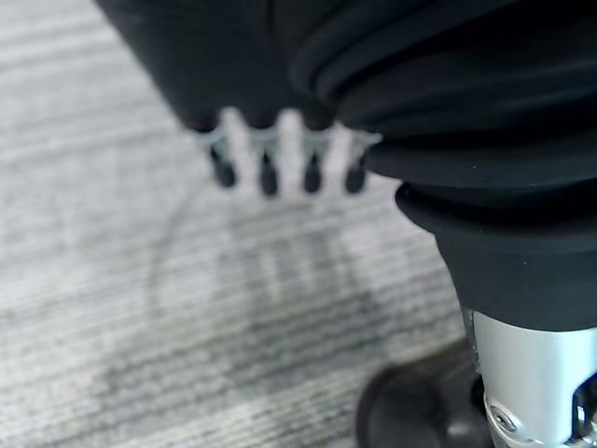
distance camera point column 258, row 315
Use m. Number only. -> 0.231
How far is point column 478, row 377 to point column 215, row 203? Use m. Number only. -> 0.239
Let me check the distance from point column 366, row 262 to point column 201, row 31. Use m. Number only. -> 0.203
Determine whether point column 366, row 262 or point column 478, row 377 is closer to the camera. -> point column 478, row 377
